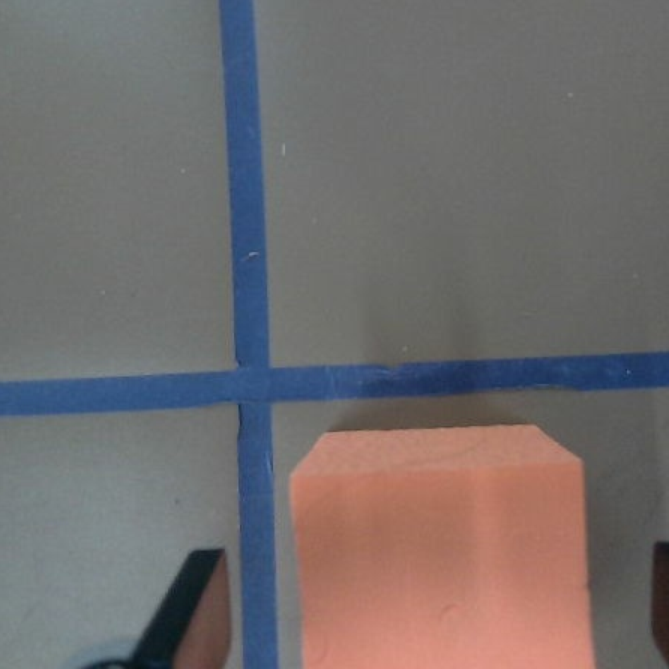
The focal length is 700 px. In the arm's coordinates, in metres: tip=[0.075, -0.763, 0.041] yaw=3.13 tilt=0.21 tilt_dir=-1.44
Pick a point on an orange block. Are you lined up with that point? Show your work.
Orange block: pixel (443, 557)
Going straight down, the gripper lands at: (436, 562)
Gap right in the picture: about 0.001 m
Gap up in the picture: about 0.007 m
Picture right, in the arm's axes = (cos(yaw), sin(yaw)) = (cos(3.13), sin(3.13)) = (-1.000, 0.012)
Picture up, in the arm's axes = (-sin(yaw), cos(yaw)) = (-0.012, -1.000)
Move = gap right * picture right + gap up * picture up = 0.001 * (-1.000, 0.012) + 0.007 * (-0.012, -1.000) = (-0.001, -0.007) m
New position = tip + move = (0.075, -0.763) + (-0.001, -0.007) = (0.074, -0.770) m
Length of the move = sqrt((-0.001)^2 + (-0.007)^2) = 0.007 m
Lined up (within 0.02 m)? 0.007 < 0.02, so yes
